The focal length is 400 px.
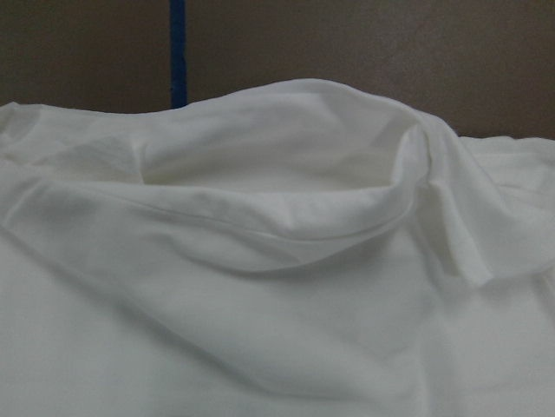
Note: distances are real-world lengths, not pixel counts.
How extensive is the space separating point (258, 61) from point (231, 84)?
0.02 meters

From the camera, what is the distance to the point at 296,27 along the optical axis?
249mm

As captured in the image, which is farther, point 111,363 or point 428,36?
point 428,36

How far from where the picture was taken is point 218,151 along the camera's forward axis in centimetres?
21.4

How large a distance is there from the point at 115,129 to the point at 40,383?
0.14 meters

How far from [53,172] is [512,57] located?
268 mm

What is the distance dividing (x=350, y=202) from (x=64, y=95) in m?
0.19

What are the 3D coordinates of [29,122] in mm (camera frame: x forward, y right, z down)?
(221, -138, -47)

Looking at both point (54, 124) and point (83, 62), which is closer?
point (54, 124)

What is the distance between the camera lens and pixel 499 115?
23.3 centimetres

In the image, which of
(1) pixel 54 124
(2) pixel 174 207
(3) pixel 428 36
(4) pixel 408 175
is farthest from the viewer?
(3) pixel 428 36

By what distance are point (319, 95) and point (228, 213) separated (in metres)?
0.07

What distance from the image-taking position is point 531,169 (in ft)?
0.71

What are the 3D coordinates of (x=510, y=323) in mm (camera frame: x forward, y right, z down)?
(206, 119, 60)

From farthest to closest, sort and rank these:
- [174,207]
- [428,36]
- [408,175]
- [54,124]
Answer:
[428,36] → [54,124] → [174,207] → [408,175]

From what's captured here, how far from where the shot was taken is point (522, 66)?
0.776ft

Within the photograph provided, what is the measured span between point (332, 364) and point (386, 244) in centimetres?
6.8

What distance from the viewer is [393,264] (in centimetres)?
21.2

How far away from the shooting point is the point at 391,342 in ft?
0.68

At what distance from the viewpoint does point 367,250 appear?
21.3 centimetres

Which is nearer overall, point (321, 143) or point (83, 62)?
point (321, 143)

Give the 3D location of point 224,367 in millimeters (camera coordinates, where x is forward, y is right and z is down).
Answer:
(208, -28, 83)

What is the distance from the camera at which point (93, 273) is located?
21.2 centimetres
